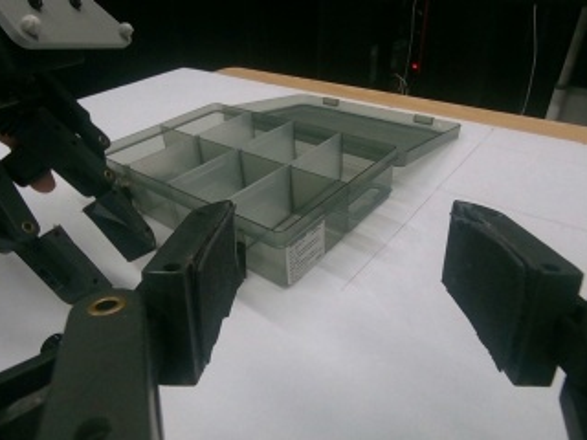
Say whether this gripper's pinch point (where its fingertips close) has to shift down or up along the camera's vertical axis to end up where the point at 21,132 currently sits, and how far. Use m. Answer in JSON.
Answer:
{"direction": "up", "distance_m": 0.047}

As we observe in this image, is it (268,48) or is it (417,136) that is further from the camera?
(268,48)

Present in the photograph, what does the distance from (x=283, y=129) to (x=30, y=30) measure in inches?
7.80

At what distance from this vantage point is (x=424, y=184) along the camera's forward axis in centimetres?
31.9

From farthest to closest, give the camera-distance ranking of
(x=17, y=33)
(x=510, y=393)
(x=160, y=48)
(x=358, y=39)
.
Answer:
(x=358, y=39)
(x=160, y=48)
(x=510, y=393)
(x=17, y=33)

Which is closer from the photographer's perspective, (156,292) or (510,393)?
(156,292)

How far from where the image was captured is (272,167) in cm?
28.0

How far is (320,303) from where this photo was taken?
0.22 metres

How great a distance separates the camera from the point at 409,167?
343mm

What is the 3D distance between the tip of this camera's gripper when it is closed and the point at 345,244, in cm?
15.1

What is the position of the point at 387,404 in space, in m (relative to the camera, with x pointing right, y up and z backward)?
(0.041, -0.079, -0.169)

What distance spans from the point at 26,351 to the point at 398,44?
184.8 cm

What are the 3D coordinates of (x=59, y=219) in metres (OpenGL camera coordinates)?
(-0.177, 0.001, -0.308)

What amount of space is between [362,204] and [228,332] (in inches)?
4.31

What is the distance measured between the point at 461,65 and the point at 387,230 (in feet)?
5.08

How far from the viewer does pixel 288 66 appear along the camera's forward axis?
1.48 meters

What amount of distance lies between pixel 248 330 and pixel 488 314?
144mm

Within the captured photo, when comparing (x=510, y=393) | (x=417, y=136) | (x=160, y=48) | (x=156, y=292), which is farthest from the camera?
(x=160, y=48)

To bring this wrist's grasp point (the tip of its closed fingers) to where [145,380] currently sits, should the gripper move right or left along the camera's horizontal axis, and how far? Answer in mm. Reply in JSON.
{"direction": "left", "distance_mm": 33}

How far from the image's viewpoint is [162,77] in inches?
24.77

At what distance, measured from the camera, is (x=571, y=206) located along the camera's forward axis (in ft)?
0.92

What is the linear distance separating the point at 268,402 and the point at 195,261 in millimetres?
122

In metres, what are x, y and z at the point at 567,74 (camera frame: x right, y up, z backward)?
(0.966, 0.515, -1.358)

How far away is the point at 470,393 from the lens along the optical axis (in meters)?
0.17

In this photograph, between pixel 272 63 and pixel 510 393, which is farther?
pixel 272 63

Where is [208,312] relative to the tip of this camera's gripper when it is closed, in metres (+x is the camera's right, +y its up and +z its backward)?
(-0.030, -0.012, 0.033)

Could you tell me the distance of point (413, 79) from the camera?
176.5cm
